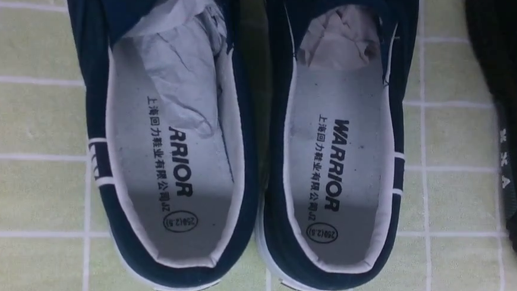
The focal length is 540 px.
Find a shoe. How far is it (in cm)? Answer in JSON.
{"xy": [168, 108], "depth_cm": 26.1}
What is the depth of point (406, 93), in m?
0.335
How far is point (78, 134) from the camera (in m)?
0.290
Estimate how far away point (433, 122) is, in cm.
33.7
